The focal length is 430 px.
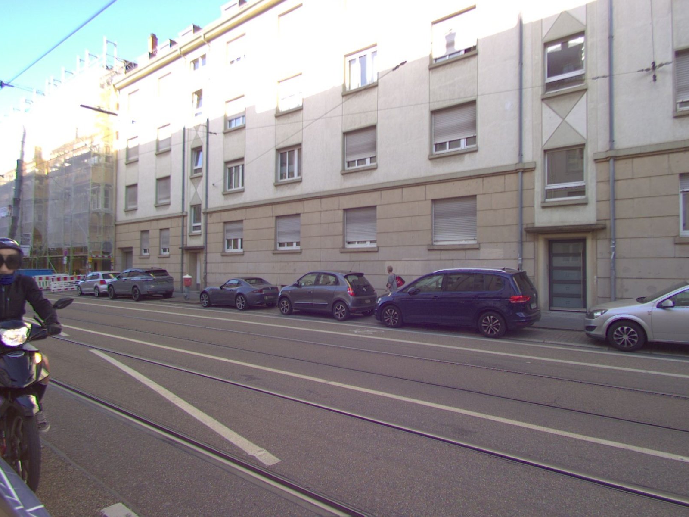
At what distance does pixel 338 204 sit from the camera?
18383mm

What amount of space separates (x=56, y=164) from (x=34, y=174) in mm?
4951

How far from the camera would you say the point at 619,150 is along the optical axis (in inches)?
475

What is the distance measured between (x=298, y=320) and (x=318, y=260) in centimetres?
540

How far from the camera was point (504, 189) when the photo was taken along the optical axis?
14091 millimetres

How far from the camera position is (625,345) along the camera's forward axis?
28.9 feet

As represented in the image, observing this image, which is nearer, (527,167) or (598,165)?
(598,165)

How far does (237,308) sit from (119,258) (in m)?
19.1

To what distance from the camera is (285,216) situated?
67.0 feet

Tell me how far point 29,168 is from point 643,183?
44.4 metres

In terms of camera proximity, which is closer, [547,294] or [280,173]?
[547,294]

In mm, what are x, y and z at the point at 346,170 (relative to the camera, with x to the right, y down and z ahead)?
(73, -3654, 18381)

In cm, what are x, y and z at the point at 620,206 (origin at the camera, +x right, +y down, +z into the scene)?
(775, -142, 1213)

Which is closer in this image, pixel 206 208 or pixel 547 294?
pixel 547 294

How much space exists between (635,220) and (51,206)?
38322 millimetres

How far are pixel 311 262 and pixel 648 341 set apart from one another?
43.0 ft

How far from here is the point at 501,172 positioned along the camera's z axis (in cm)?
1415

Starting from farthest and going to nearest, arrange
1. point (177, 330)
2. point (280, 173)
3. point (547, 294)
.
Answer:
point (280, 173)
point (547, 294)
point (177, 330)

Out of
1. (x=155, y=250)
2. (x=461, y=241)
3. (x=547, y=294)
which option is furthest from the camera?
(x=155, y=250)

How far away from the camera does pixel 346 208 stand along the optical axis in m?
18.1

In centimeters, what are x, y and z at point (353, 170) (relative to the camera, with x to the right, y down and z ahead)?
(37, -355, 1779)

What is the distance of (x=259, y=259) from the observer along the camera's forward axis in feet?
70.0

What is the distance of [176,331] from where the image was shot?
1030 cm
